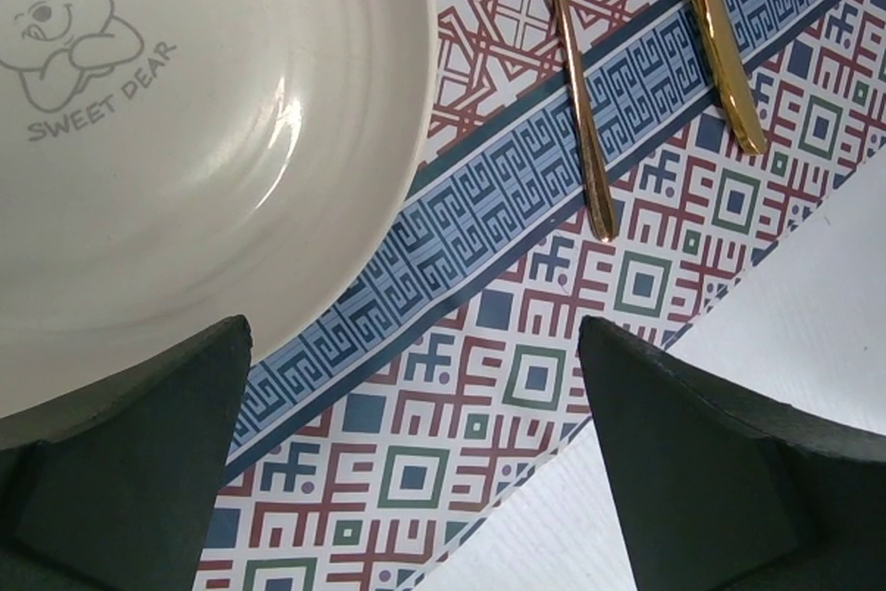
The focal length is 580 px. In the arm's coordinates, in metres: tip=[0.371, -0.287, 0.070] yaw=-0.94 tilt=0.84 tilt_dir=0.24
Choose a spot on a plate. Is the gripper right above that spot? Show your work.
Plate: at (168, 122)
Going straight down, the gripper lands at: (354, 294)
Error right in the image ≈ -0.056 m
Error up in the image ≈ 0.056 m
Image right, in the arm's axes = (cos(yaw), sin(yaw)) = (cos(-0.94), sin(-0.94)) = (0.590, -0.808)
Image up, in the arm's axes = (-sin(yaw), cos(yaw)) = (0.808, 0.590)
Move = error right × image right + error up × image up = -0.056 × (0.590, -0.808) + 0.056 × (0.808, 0.590) = (0.012, 0.078) m
Target = tip + move = (0.371, -0.287) + (0.012, 0.078) = (0.383, -0.209) m
Distance to move = √(0.012² + 0.078²) = 0.079 m
Lined up (within 0.02 m)? 0.079 ≥ 0.02, so no
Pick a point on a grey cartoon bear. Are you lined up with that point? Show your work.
Grey cartoon bear: at (49, 25)
Going straight down, the gripper lands at: (354, 294)
Error right in the image ≈ -0.083 m
Error up in the image ≈ 0.079 m
Image right, in the arm's axes = (cos(yaw), sin(yaw)) = (cos(-0.94), sin(-0.94)) = (0.590, -0.808)
Image up, in the arm's axes = (-sin(yaw), cos(yaw)) = (0.808, 0.590)
Move = error right × image right + error up × image up = -0.083 × (0.590, -0.808) + 0.079 × (0.808, 0.590) = (0.015, 0.114) m
Target = tip + move = (0.371, -0.287) + (0.015, 0.114) = (0.386, -0.173) m
Distance to move = √(0.015² + 0.114²) = 0.115 m
Lined up (within 0.02 m)? 0.115 ≥ 0.02, so no
